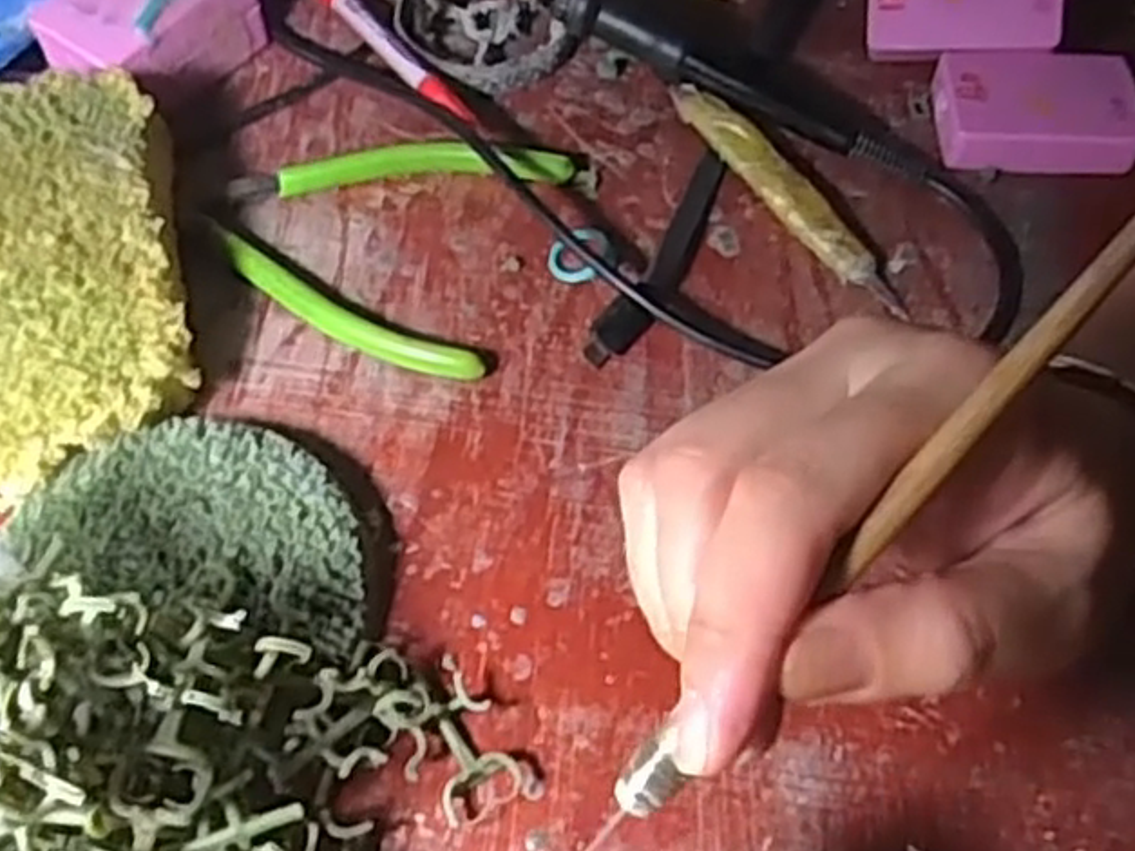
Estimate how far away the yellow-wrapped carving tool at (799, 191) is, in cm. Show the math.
Opposite edges: (682, 83), (908, 320)
Actual size across the view ≈ 11.5 cm
Apparent size = √((908 − 682)² + (320 − 83)²) = 327 px
Focal length ≈ 1170 px
Distance = focal length × actual size / apparent size = 1170 × 11.5 / 327 = 41.1 cm
